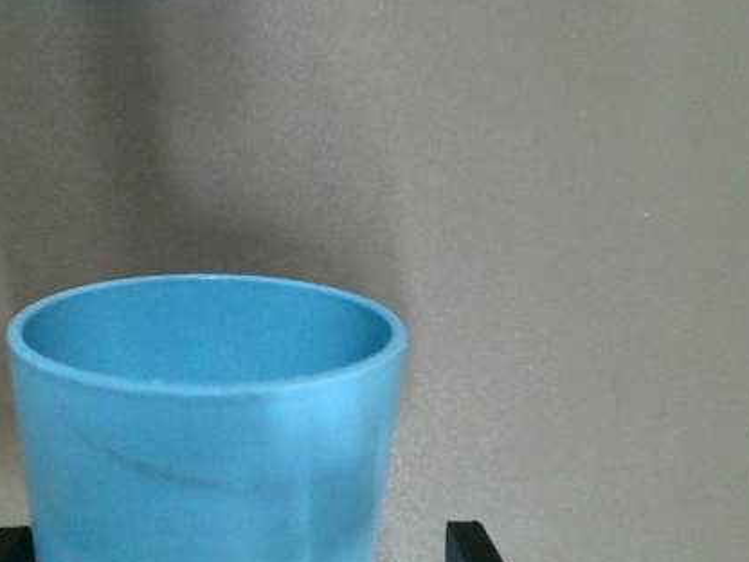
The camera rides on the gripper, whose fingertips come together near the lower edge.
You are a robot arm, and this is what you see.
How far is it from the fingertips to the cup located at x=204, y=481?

~6.1 cm

